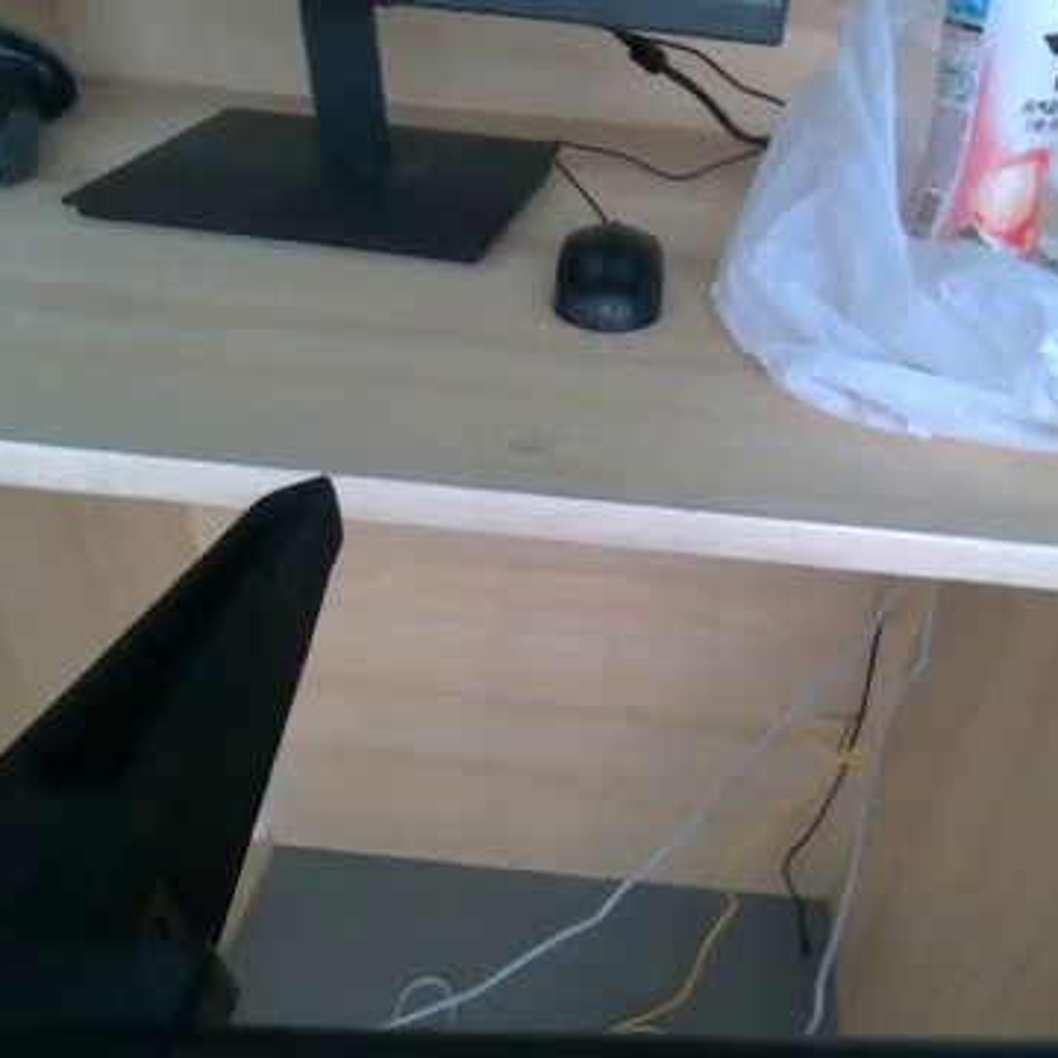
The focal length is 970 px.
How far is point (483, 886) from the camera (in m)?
1.212
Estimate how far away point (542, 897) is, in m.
1.199
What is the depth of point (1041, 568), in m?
0.322
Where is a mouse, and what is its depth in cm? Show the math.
Position in the image: (606, 298)
Edge pixels: (556, 276), (662, 276)
Size in pixels = 662 − 556 = 106 px
Real size ≈ 4.9 cm
Distance from the camera = focal length × real size ÷ size in pixels = 970 × 4.9 ÷ 106 = 44.8 cm
